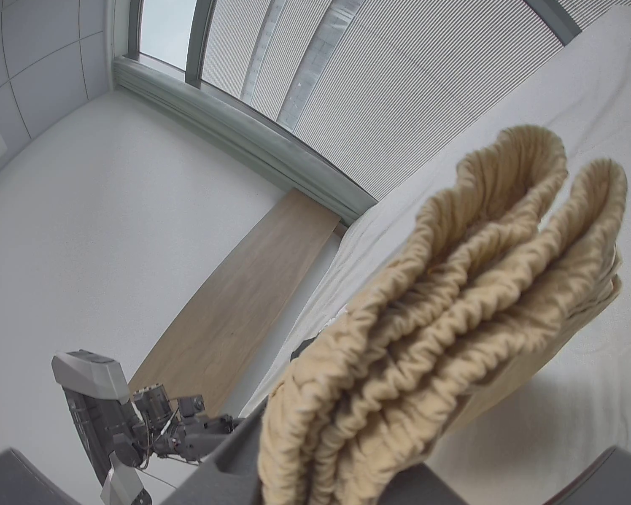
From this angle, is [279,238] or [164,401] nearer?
[164,401]

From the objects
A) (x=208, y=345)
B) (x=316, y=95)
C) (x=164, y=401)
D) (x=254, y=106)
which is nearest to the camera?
(x=164, y=401)

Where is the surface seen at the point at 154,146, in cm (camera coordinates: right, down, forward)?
(-107.7, -74.7, 120.6)

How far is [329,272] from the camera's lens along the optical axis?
3.648 ft

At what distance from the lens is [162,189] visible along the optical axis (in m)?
1.125

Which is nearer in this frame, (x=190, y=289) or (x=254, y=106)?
(x=190, y=289)

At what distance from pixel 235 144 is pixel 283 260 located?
2.810 feet

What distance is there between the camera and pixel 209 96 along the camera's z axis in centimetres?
118.2

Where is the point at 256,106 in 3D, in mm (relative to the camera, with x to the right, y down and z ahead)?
(-378, -966, 1277)

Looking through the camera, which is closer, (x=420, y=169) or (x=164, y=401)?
(x=164, y=401)

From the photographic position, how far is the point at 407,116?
934 mm

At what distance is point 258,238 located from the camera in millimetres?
1186

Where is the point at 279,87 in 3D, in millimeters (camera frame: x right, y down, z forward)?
(-206, -974, 1124)

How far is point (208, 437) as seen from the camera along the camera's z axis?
18.9cm

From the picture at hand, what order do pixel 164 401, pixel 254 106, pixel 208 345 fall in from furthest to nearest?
pixel 254 106 → pixel 208 345 → pixel 164 401

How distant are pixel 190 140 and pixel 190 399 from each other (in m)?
1.650

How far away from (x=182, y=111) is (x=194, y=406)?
1.750 metres

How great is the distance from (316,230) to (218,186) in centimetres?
67.4

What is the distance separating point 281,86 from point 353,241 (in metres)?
0.986

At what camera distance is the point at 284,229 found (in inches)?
50.05

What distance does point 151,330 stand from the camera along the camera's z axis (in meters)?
0.804

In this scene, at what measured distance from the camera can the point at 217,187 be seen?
50.68 inches

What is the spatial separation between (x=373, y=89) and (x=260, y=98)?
27.94 inches
